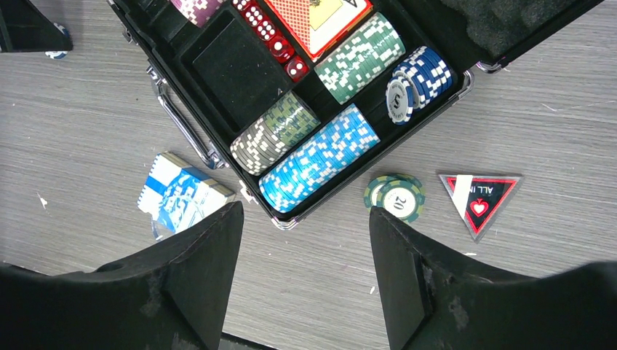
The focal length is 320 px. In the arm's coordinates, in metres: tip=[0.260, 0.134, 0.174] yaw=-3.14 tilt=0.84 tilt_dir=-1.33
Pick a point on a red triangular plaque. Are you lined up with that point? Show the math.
Red triangular plaque: at (481, 193)
Going straight down, the gripper lands at: (344, 184)
Gap right in the image ≈ 0.117 m
Gap up in the image ≈ -0.007 m
Image right, in the arm's axes = (cos(yaw), sin(yaw)) = (cos(-3.14), sin(-3.14)) = (-1.000, -0.002)
Image up, in the arm's axes = (-sin(yaw), cos(yaw)) = (0.002, -1.000)
Move = gap right · image right + gap up · image up = 0.117 · (-1.000, -0.002) + (-0.007) · (0.002, -1.000) = (-0.117, 0.007) m
New position = tip + move = (0.260, 0.134) + (-0.117, 0.007) = (0.143, 0.141) m
Distance to move = √((-0.117)² + 0.007²) = 0.117 m
Lined up (within 0.02 m)? 0.117 ≥ 0.02, so no
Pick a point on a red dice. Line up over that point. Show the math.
Red dice: at (255, 17)
Going straight down, the gripper lands at: (344, 184)
Gap right in the image ≈ -0.082 m
Gap up in the image ≈ 0.147 m
Image right, in the arm's axes = (cos(yaw), sin(yaw)) = (cos(-3.14), sin(-3.14)) = (-1.000, -0.002)
Image up, in the arm's axes = (-sin(yaw), cos(yaw)) = (0.002, -1.000)
Move = gap right · image right + gap up · image up = -0.082 · (-1.000, -0.002) + 0.147 · (0.002, -1.000) = (0.082, -0.147) m
New position = tip + move = (0.260, 0.134) + (0.082, -0.147) = (0.342, -0.013) m
Distance to move = √(0.082² + (-0.147)²) = 0.168 m
Lined up already (within 0.02 m)? 0.168 ≥ 0.02, so no
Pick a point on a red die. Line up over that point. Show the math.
Red die: at (281, 50)
Going straight down, the gripper lands at: (344, 184)
Gap right in the image ≈ -0.057 m
Gap up in the image ≈ 0.117 m
Image right, in the arm's axes = (cos(yaw), sin(yaw)) = (cos(-3.14), sin(-3.14)) = (-1.000, -0.002)
Image up, in the arm's axes = (-sin(yaw), cos(yaw)) = (0.002, -1.000)
Move = gap right · image right + gap up · image up = -0.057 · (-1.000, -0.002) + 0.117 · (0.002, -1.000) = (0.057, -0.117) m
New position = tip + move = (0.260, 0.134) + (0.057, -0.117) = (0.317, 0.017) m
Distance to move = √(0.057² + (-0.117)²) = 0.130 m
Lined up already (within 0.02 m)? 0.130 ≥ 0.02, so no
